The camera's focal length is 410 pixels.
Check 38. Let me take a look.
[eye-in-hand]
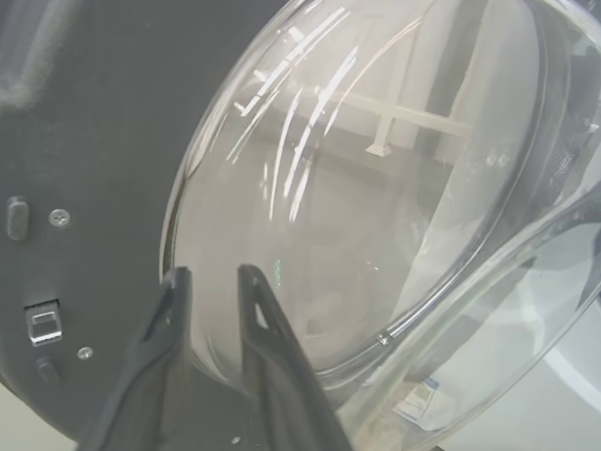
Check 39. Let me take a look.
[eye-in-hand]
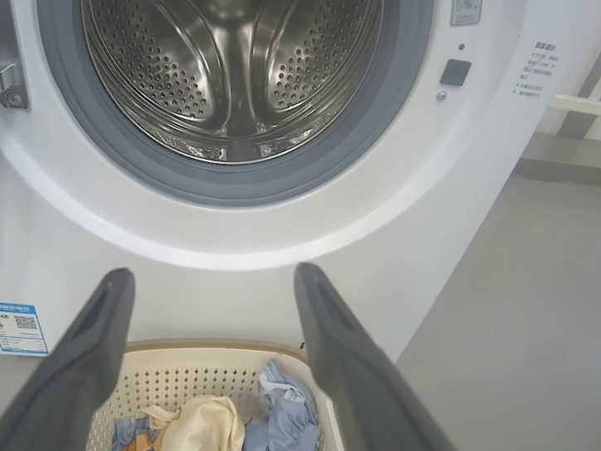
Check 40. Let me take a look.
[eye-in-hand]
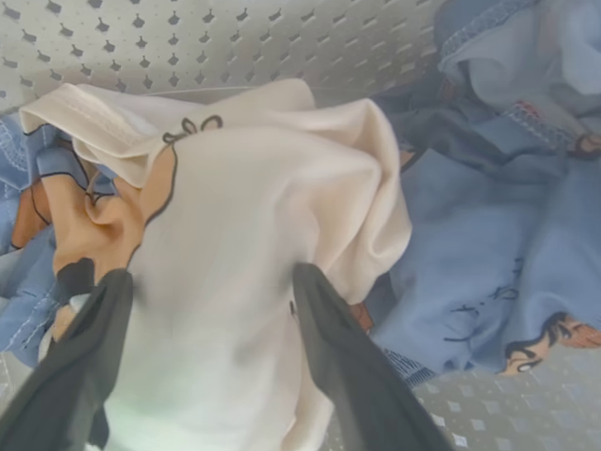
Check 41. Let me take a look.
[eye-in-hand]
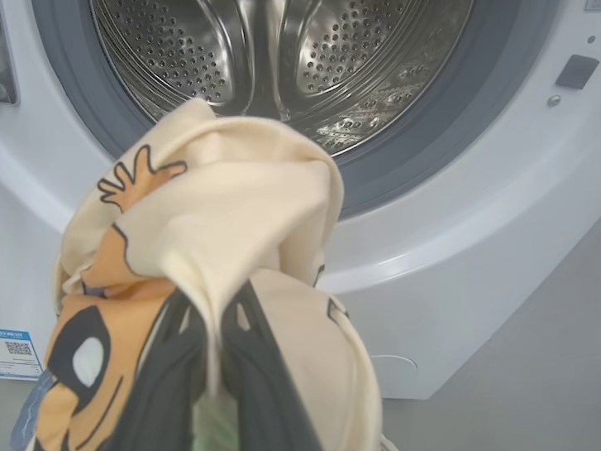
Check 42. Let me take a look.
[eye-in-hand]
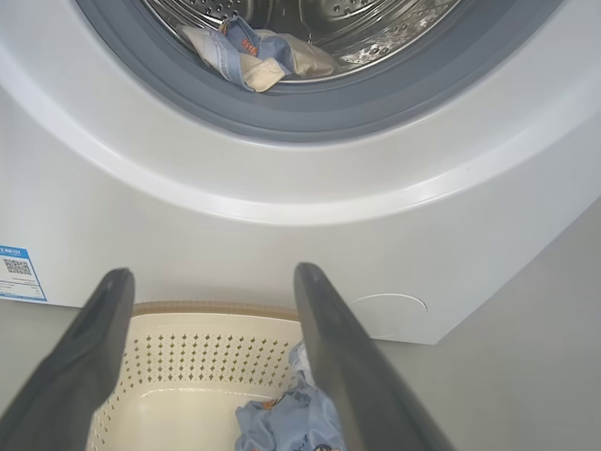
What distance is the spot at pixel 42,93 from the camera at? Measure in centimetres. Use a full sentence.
The estimated depth of the spot at pixel 42,93 from the camera is 25.0 centimetres.
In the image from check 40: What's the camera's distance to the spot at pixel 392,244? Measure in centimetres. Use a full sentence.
The spot at pixel 392,244 is at a depth of 11.6 centimetres.
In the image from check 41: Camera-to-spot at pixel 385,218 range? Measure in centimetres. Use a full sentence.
By my estimate, the spot at pixel 385,218 is 33.9 centimetres from the camera.
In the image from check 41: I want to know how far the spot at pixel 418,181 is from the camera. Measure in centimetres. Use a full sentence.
The distance between the lens and the spot at pixel 418,181 is 32.1 centimetres.
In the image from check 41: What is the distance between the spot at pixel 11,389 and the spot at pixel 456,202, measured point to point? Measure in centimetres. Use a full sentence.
Taking depth into account, the spot at pixel 11,389 and the spot at pixel 456,202 are 46.9 centimetres apart.
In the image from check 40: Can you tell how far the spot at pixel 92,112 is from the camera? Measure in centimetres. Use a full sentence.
By my estimate, the spot at pixel 92,112 is 11.5 centimetres from the camera.
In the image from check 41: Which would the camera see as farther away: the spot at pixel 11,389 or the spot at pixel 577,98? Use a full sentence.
Of the spot at pixel 11,389 and the spot at pixel 577,98, the more distant from the viewpoint is the spot at pixel 11,389.
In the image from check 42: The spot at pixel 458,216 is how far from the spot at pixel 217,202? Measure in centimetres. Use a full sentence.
The real-world distance between the spot at pixel 217,202 and the spot at pixel 458,216 is approximately 18.6 centimetres.
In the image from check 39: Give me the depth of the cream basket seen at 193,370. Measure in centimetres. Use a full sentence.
The camera sees the cream basket seen at 193,370 at a depth of 43.6 centimetres.
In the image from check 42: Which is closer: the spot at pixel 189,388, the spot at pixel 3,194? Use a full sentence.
Of the spot at pixel 189,388 and the spot at pixel 3,194, the lower depth value goes to the spot at pixel 3,194.
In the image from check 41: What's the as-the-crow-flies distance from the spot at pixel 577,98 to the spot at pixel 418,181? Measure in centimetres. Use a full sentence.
Measured point to point, the spot at pixel 577,98 and the spot at pixel 418,181 are 10.9 centimetres apart.
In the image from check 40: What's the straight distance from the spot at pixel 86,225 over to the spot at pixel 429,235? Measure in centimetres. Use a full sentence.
The spot at pixel 86,225 and the spot at pixel 429,235 sit about 10.4 centimetres from each other.
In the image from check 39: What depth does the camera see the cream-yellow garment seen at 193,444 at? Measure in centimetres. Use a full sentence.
The cream-yellow garment seen at 193,444 sits 35.4 centimetres from the camera.
